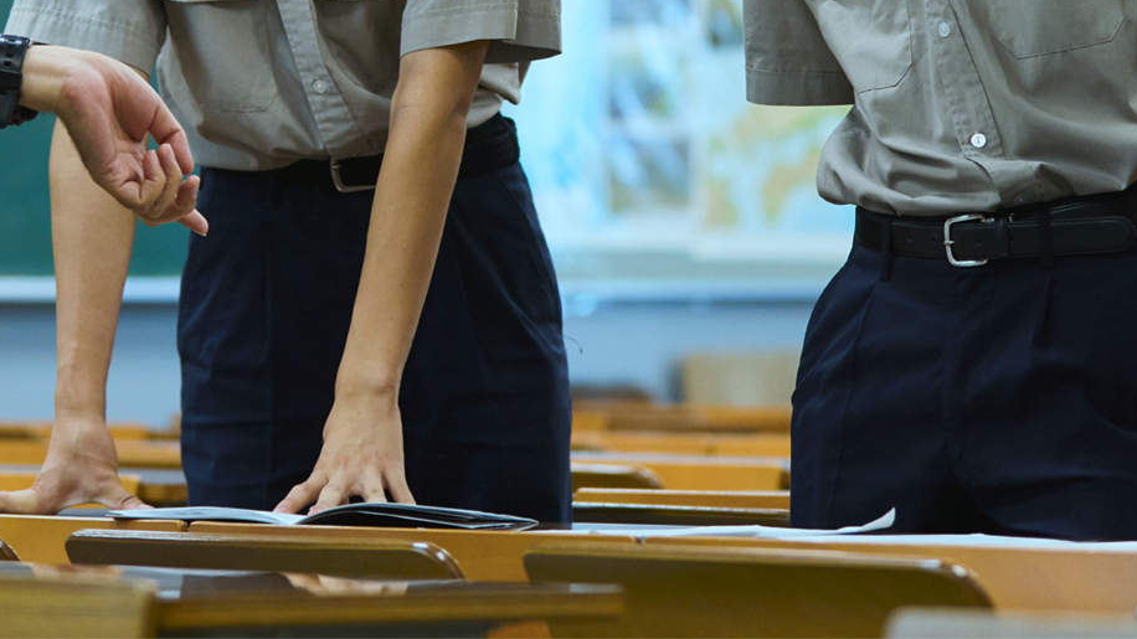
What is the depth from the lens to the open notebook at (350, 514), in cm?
369.9
